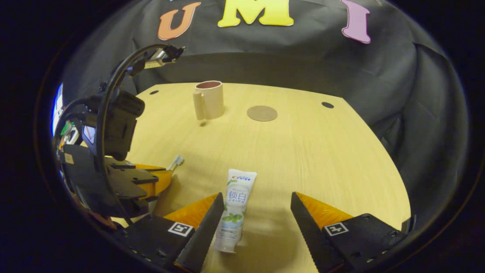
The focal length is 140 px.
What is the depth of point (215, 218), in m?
0.108
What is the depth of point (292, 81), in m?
0.589
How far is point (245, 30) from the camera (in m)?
0.448
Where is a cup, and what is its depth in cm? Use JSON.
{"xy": [207, 95], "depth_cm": 31.7}
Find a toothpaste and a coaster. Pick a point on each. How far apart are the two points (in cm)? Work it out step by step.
Toothpaste: pixel (239, 179), depth ≈ 20.6 cm
Coaster: pixel (263, 113), depth ≈ 40.6 cm
Gap across the image ≈ 15.4 cm
Depth gap = 40.6 − 20.6 = 20.0 cm
Distance = √(gap across the image² + depth gap²) = √(15.4² + 20.0²) = 25.2 cm
